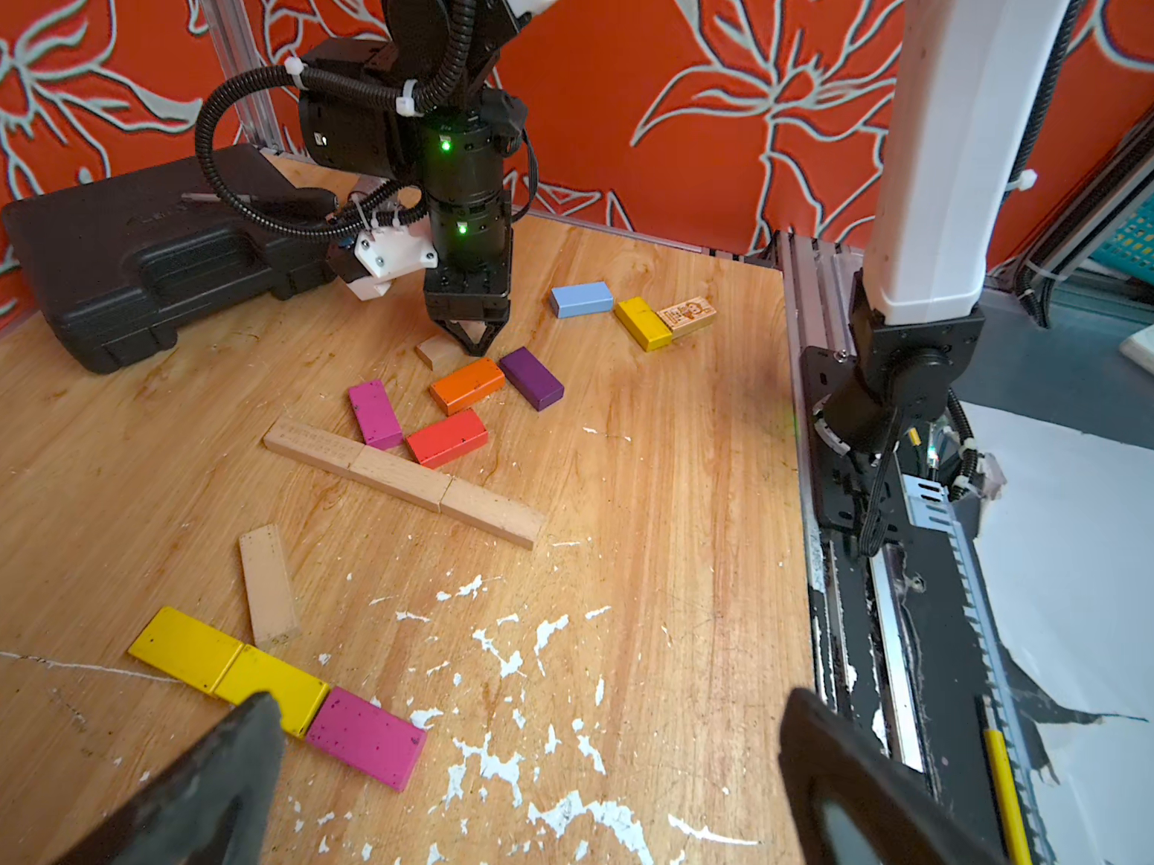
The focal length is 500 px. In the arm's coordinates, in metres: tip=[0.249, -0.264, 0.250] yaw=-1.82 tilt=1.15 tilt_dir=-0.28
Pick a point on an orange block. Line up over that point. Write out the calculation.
Orange block: at (475, 379)
Spot straight below the gripper: (510, 814)
Offset right in the picture ≈ -0.037 m
Offset up in the picture ≈ 0.296 m
Picture right, in the arm's axes = (cos(yaw), sin(yaw)) = (cos(-1.82), sin(-1.82)) = (-0.247, -0.969)
Picture up, in the arm's axes = (-sin(yaw), cos(yaw)) = (0.969, -0.247)
Move = offset right * picture right + offset up * picture up = -0.037 * (-0.247, -0.969) + 0.296 * (0.969, -0.247) = (0.296, -0.037) m
Target = tip + move = (0.249, -0.264) + (0.296, -0.037) = (0.545, -0.301) m
Distance to move = sqrt(0.296^2 + (-0.037)^2) = 0.298 m
Lined up to begin with (within 0.02 m)? 0.298 >= 0.02, so no
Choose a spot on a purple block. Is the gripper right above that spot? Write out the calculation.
Purple block: at (356, 732)
Spot straight below the gripper: (510, 814)
Offset right in the picture ≈ -0.087 m
Offset up in the picture ≈ 0.034 m
Picture right, in the arm's axes = (cos(yaw), sin(yaw)) = (cos(-1.82), sin(-1.82)) = (-0.247, -0.969)
Picture up, in the arm's axes = (-sin(yaw), cos(yaw)) = (0.969, -0.247)
Move = offset right * picture right + offset up * picture up = -0.087 * (-0.247, -0.969) + 0.034 * (0.969, -0.247) = (0.054, 0.076) m
Target = tip + move = (0.249, -0.264) + (0.054, 0.076) = (0.303, -0.188) m
Distance to move = sqrt(0.054^2 + 0.076^2) = 0.093 m
Lined up (within 0.02 m)? 0.093 >= 0.02, so no
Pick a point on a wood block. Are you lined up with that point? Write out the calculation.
Wood block: at (500, 515)
Spot straight below the gripper: (510, 814)
Offset right in the picture ≈ -0.011 m
Offset up in the picture ≈ 0.168 m
Picture right, in the arm's axes = (cos(yaw), sin(yaw)) = (cos(-1.82), sin(-1.82)) = (-0.247, -0.969)
Picture up, in the arm's axes = (-sin(yaw), cos(yaw)) = (0.969, -0.247)
Move = offset right * picture right + offset up * picture up = -0.011 * (-0.247, -0.969) + 0.168 * (0.969, -0.247) = (0.166, -0.031) m
Target = tip + move = (0.249, -0.264) + (0.166, -0.031) = (0.415, -0.295) m
Distance to move = sqrt(0.166^2 + (-0.031)^2) = 0.169 m
Lined up (within 0.02 m)? 0.169 >= 0.02, so no
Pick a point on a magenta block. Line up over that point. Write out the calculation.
Magenta block: at (376, 416)
Spot straight below the gripper: (510, 814)
Offset right in the picture ≈ -0.115 m
Offset up in the picture ≈ 0.249 m
Picture right, in the arm's axes = (cos(yaw), sin(yaw)) = (cos(-1.82), sin(-1.82)) = (-0.247, -0.969)
Picture up, in the arm's axes = (-sin(yaw), cos(yaw)) = (0.969, -0.247)
Move = offset right * picture right + offset up * picture up = -0.115 * (-0.247, -0.969) + 0.249 * (0.969, -0.247) = (0.270, 0.050) m
Target = tip + move = (0.249, -0.264) + (0.270, 0.050) = (0.519, -0.214) m
Distance to move = sqrt(0.270^2 + 0.050^2) = 0.275 m
Lined up to begin with (within 0.02 m)? 0.275 >= 0.02, so no
